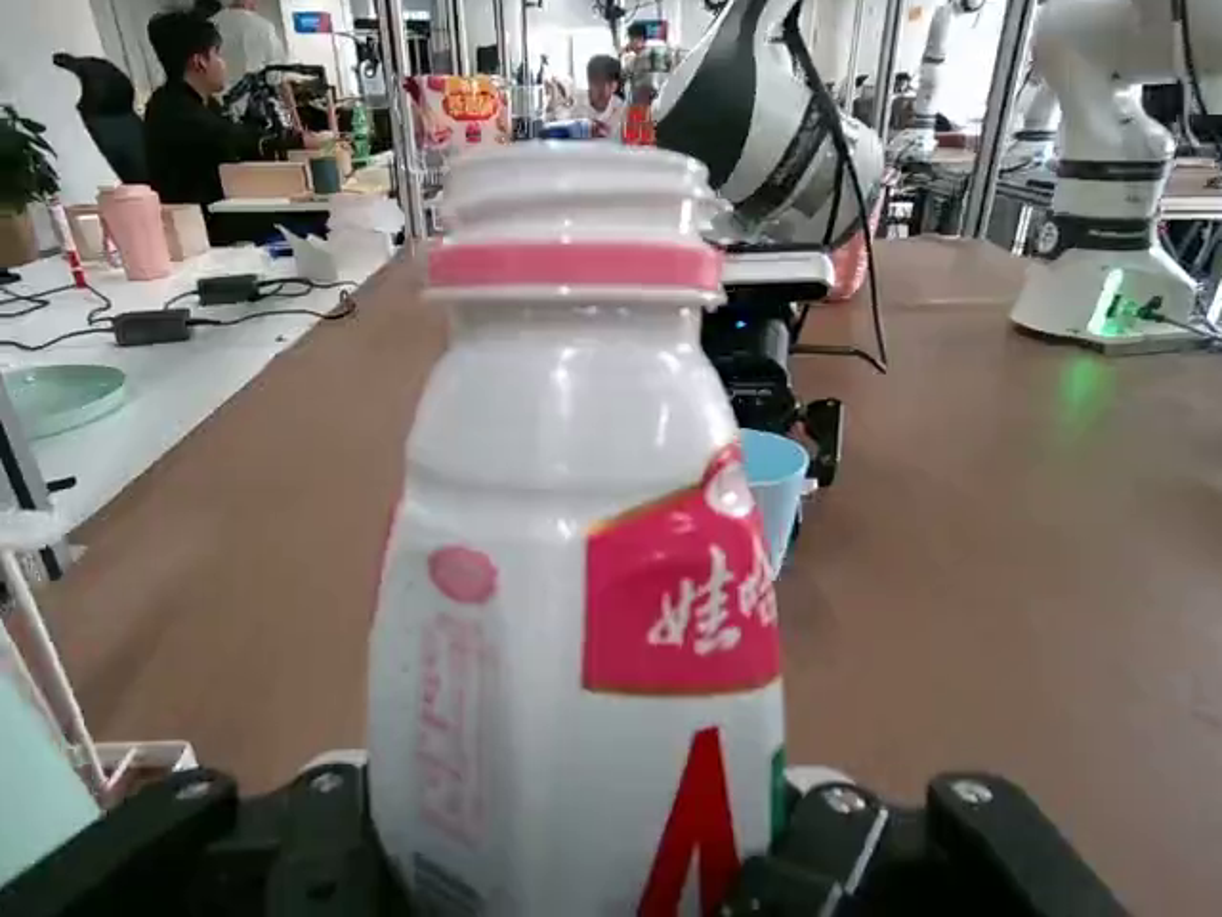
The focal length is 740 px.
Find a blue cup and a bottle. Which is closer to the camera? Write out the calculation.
Blue cup: pixel (774, 459), depth ≈ 46.4 cm
Bottle: pixel (575, 648), depth ≈ 8.5 cm
Compare the depths: 8.5 < 46.4
Closer: bottle
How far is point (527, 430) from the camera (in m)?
0.09
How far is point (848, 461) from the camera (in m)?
0.62
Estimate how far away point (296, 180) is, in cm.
215.5
